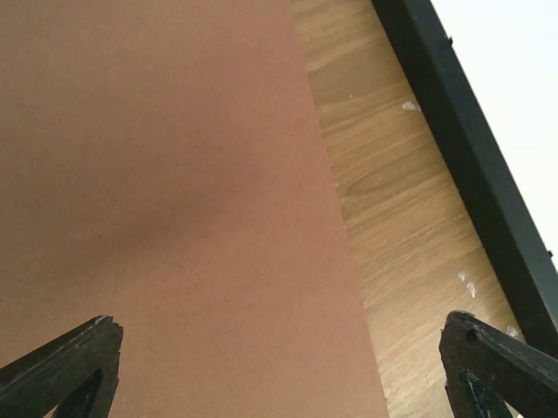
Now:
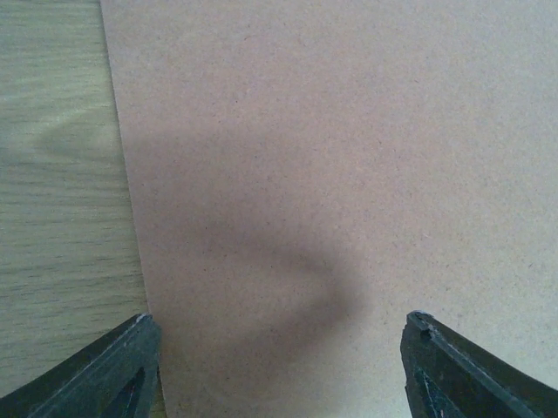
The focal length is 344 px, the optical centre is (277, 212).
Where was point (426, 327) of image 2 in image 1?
on the gripper
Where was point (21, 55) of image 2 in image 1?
out of view
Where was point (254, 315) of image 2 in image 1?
out of view
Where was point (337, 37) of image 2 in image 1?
out of view
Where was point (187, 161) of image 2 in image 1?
out of view
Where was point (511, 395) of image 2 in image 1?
on the gripper
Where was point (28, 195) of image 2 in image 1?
out of view
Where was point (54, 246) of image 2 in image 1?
out of view
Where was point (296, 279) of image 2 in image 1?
out of view
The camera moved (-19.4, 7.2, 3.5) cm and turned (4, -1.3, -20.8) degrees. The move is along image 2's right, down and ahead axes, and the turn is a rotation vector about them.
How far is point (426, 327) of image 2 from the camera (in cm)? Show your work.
Match in image 1: it moves with the camera, so can't triangulate
Depth ≈ 8.1 cm
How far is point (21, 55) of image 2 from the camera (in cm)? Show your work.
Match in image 1: out of view, so can't triangulate
Depth ≈ 9.8 cm
